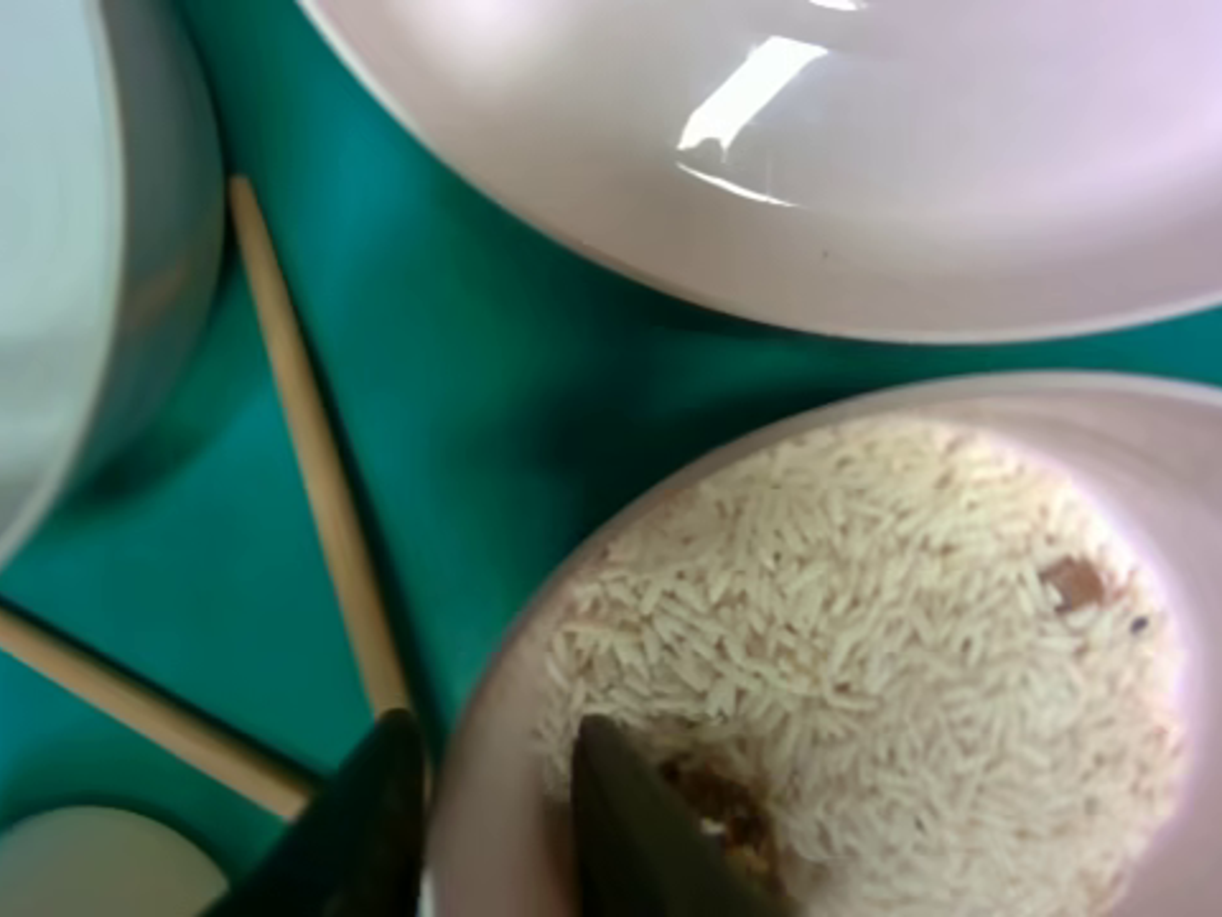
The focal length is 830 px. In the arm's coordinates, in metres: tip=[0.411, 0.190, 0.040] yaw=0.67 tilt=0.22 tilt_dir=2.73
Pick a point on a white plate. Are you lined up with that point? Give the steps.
White plate: pixel (899, 169)
Going straight down, the gripper lands at: (521, 610)
Error right in the picture ≈ 0.050 m
Error up in the picture ≈ 0.068 m
Picture right, in the arm's axes = (cos(yaw), sin(yaw)) = (cos(0.67), sin(0.67)) = (0.784, 0.621)
Picture up, in the arm's axes = (-sin(yaw), cos(yaw)) = (-0.621, 0.784)
Move = error right × picture right + error up × picture up = 0.050 × (0.784, 0.621) + 0.068 × (-0.621, 0.784) = (-0.003, 0.084) m
Target = tip + move = (0.411, 0.190) + (-0.003, 0.084) = (0.408, 0.274) m
Distance to move = √((-0.003)² + 0.084²) = 0.084 m
Lined up (within 0.02 m)? 0.084 ≥ 0.02, so no
